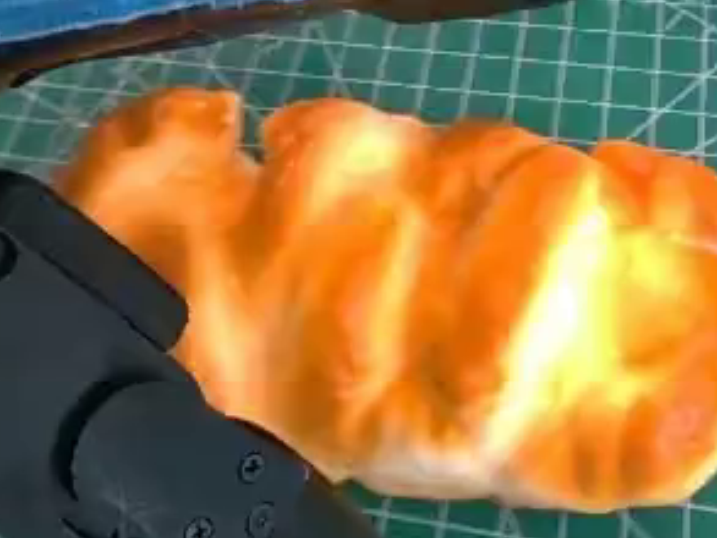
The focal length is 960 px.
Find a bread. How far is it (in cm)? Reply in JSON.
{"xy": [471, 306], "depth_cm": 13.1}
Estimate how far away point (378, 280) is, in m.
0.135
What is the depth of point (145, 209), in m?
0.147
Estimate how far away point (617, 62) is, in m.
0.205
